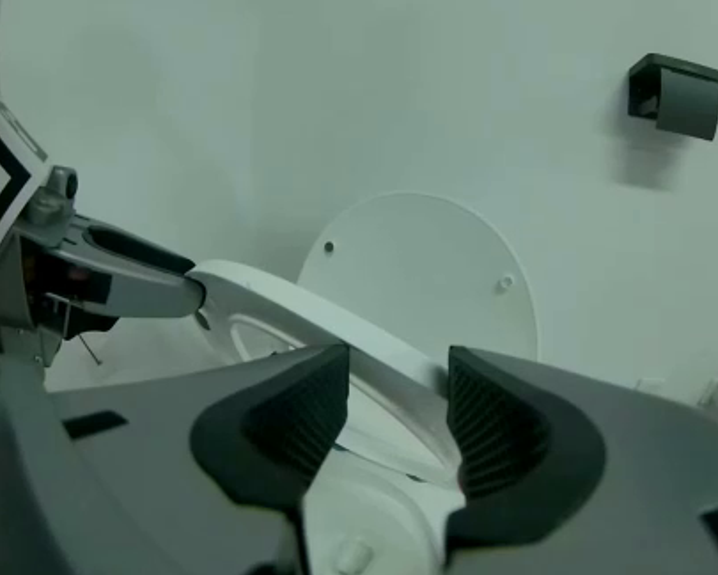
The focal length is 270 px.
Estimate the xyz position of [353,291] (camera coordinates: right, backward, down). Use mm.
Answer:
(-8, -395, 7)

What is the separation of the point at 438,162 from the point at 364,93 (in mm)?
261

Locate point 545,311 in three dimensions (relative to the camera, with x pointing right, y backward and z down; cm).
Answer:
(41.9, -53.4, 7.5)

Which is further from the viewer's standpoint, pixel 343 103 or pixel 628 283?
pixel 343 103

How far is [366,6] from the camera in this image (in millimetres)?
432

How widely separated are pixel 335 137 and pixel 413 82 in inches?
9.85

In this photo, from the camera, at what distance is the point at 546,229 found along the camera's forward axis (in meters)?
0.463

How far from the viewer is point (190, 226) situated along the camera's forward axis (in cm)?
73.0

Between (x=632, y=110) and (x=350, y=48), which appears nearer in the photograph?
(x=632, y=110)

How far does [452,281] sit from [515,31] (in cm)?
52.7

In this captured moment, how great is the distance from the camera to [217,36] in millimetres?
530

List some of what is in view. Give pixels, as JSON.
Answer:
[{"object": "small black fixture", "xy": [674, 98]}]

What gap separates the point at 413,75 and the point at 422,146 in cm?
16.9

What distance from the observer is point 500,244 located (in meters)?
0.277

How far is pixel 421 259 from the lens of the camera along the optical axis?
0.335 m

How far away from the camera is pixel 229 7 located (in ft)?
1.646

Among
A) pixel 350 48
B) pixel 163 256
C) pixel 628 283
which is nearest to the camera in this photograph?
pixel 163 256

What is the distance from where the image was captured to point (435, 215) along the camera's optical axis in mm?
311
